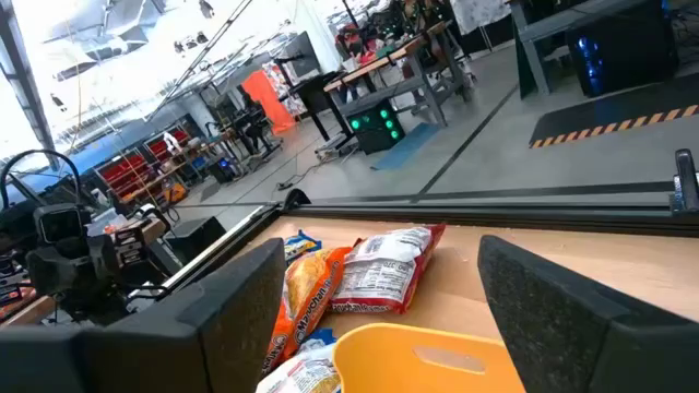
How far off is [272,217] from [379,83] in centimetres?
312.2

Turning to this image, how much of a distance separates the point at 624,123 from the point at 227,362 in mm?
2462

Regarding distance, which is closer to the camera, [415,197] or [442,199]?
[442,199]

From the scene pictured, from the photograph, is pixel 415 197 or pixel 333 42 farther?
pixel 333 42

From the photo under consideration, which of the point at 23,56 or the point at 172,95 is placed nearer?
the point at 23,56

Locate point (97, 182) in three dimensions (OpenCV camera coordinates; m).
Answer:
(-2.930, -0.145, 4.137)

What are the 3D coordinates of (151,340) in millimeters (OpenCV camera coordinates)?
(-28, 20, 50)

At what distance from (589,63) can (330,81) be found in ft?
7.495

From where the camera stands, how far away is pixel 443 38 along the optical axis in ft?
11.371

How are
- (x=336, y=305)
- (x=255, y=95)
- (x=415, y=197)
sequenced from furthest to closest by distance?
1. (x=255, y=95)
2. (x=415, y=197)
3. (x=336, y=305)

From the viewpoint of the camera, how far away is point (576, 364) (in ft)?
0.216

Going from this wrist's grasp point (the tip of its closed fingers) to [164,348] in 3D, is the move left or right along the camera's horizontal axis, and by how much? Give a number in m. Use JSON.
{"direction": "left", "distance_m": 0.038}

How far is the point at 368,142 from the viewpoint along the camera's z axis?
12.161 feet

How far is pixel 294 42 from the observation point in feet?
12.246

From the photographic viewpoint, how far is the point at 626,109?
2.057 meters

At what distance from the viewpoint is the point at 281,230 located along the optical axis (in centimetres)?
72.5

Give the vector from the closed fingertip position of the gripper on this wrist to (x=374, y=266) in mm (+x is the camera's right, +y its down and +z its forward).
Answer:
(17, 58, 271)

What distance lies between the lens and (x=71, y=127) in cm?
396.7

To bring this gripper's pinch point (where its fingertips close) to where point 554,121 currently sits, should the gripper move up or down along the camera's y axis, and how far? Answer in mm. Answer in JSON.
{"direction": "up", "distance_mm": 515}

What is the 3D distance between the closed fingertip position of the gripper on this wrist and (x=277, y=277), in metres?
0.032

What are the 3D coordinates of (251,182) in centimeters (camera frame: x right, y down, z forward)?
(-134.5, -17.4, 498.2)

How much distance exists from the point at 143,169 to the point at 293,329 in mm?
4820

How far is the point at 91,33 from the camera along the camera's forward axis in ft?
12.921

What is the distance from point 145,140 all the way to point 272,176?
5.347ft

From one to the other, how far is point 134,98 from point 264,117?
159.3 cm

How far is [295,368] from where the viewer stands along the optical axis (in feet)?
0.993

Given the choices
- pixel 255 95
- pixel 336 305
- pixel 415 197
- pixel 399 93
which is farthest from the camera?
pixel 255 95
